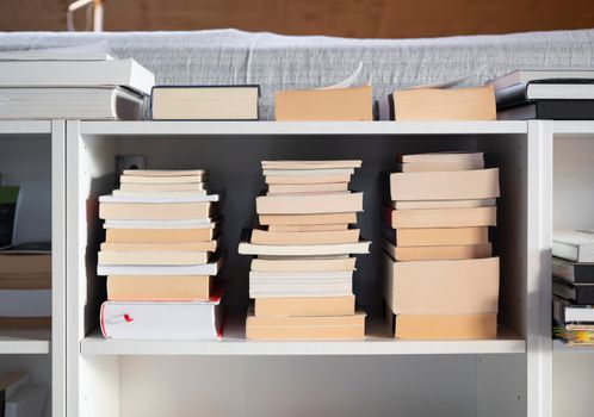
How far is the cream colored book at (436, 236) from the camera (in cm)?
131.6
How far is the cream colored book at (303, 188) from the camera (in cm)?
131.3
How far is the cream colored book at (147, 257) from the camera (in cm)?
129.9
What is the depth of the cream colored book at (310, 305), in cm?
131.2
